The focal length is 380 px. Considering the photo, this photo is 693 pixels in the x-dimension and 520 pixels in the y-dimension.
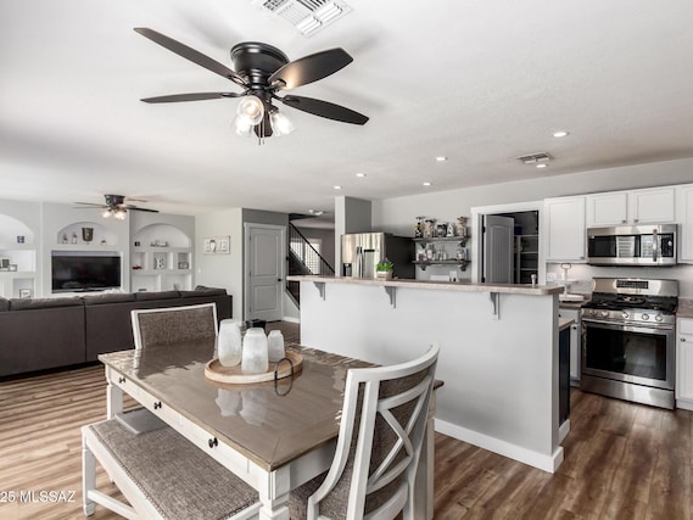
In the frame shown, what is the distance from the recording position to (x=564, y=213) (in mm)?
4288

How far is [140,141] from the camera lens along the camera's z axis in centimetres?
343

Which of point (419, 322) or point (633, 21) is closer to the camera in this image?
point (633, 21)

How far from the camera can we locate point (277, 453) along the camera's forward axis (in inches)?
44.1

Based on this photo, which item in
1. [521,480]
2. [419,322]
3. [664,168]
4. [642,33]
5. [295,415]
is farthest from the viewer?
[664,168]

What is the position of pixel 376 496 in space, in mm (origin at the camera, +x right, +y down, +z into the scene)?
(111, 846, 1345)

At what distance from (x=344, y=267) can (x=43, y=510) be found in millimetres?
4660

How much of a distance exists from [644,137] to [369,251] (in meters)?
3.62

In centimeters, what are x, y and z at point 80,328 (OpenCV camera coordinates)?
(-321, 82, 469)

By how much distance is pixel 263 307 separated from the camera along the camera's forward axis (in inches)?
320

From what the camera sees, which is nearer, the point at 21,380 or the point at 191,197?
the point at 21,380

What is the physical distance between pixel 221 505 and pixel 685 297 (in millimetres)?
4647

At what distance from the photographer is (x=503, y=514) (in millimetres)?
2000

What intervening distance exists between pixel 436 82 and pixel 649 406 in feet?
11.7

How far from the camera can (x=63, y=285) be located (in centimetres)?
744

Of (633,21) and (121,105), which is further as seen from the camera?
(121,105)

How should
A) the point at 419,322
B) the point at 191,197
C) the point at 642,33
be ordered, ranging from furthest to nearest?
the point at 191,197 → the point at 419,322 → the point at 642,33

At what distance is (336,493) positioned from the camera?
1.28 metres

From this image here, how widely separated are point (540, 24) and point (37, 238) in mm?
8536

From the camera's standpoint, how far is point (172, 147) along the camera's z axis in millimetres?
3612

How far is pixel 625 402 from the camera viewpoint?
139 inches

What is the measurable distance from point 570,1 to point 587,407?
337 cm

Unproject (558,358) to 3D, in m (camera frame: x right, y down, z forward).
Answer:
(1.43, 0.67, 2.49)
